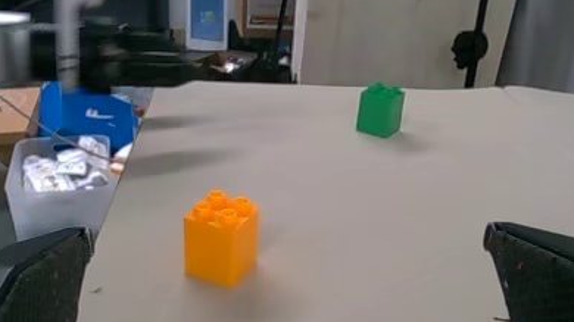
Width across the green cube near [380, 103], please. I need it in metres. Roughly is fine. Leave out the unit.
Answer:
0.04
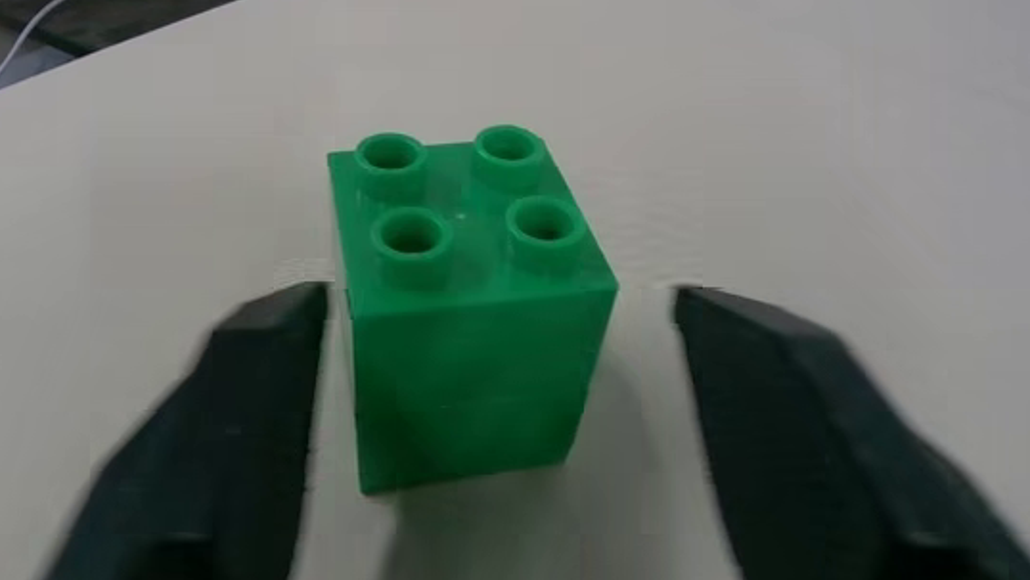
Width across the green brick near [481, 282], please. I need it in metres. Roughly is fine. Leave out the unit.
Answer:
0.03
